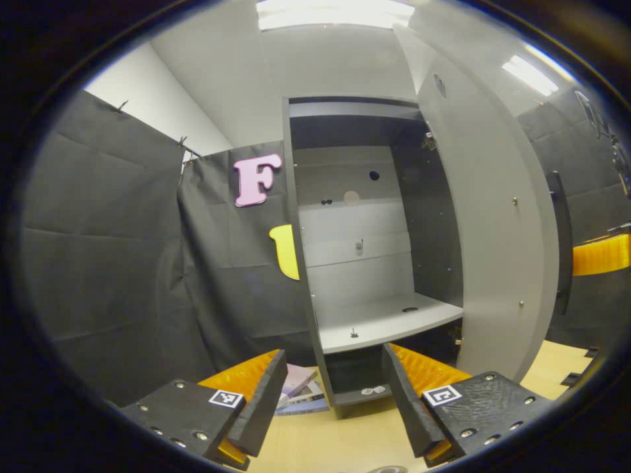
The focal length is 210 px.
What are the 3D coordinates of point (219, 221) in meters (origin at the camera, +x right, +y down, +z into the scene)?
(-0.471, -0.087, 0.956)

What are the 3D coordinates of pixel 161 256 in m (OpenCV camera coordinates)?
(-0.701, 0.099, 0.762)

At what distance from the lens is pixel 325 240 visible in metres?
0.644

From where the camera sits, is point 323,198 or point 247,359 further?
point 247,359

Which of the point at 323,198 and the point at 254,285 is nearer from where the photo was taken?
the point at 323,198

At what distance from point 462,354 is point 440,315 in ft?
0.486

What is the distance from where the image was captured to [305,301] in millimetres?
351

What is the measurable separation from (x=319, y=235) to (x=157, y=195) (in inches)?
32.59

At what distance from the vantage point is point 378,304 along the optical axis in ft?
1.968

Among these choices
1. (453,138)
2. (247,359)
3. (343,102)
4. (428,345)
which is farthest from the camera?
(247,359)

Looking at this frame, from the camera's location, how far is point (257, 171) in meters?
1.044

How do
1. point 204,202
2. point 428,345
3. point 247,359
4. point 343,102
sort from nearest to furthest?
point 343,102 < point 428,345 < point 247,359 < point 204,202

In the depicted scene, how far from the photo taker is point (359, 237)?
652 millimetres

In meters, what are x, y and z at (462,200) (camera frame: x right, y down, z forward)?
(0.309, -0.090, 0.359)

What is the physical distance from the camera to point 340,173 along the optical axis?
66.6 centimetres

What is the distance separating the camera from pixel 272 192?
3.358ft

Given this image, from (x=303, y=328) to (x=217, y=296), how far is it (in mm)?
429

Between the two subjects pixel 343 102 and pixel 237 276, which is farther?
pixel 237 276

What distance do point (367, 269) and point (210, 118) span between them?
7.833 ft

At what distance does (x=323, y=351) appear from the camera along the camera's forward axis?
359mm

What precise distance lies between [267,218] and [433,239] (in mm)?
734

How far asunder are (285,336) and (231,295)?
32.4 cm

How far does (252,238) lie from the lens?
37.48 inches
